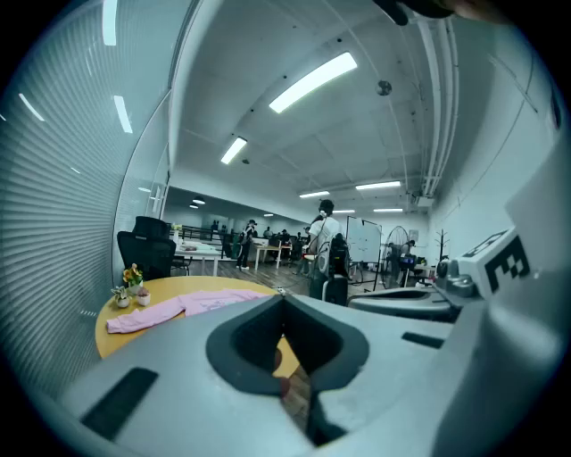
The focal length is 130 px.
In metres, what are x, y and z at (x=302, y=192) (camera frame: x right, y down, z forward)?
(0.892, -1.624, 5.894)

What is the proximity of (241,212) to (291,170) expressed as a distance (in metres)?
2.620

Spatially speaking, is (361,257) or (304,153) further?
(304,153)

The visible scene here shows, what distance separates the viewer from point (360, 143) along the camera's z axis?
2730 mm

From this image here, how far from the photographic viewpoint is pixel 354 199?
5865 mm

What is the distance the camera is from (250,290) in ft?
2.864

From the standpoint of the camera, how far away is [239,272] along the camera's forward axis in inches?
139.86

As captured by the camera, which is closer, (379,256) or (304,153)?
(379,256)

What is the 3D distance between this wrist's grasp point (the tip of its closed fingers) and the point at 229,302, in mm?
719

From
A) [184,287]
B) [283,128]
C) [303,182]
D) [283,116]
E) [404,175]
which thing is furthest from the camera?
[303,182]

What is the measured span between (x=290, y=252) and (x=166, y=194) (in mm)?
4686

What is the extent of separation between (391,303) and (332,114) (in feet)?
10.778

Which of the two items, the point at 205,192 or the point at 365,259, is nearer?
the point at 365,259

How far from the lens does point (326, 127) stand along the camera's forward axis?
99.82 inches

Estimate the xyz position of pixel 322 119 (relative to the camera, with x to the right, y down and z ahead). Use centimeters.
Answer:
(83.9, -232.5, 233.8)

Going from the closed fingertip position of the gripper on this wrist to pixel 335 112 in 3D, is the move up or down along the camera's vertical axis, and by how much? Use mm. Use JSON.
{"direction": "up", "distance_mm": 2370}

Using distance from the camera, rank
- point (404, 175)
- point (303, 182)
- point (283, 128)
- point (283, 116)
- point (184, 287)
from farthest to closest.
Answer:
point (303, 182)
point (404, 175)
point (283, 128)
point (283, 116)
point (184, 287)

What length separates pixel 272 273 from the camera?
13.040 feet

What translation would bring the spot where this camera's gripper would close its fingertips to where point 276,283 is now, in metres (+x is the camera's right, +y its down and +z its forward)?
(-0.177, 1.296, 3.048)

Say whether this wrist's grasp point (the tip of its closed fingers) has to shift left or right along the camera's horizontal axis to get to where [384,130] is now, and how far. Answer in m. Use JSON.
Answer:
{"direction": "right", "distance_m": 2.208}

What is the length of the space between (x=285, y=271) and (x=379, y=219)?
475.1 cm

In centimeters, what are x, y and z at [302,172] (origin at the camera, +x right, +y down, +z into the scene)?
(72.5, -203.7, 467.6)

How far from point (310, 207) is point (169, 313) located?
21.262 feet

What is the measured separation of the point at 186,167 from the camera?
10.939 ft

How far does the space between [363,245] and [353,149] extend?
2.498 meters

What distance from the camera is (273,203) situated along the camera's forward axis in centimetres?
541.9

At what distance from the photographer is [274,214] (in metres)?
5.655
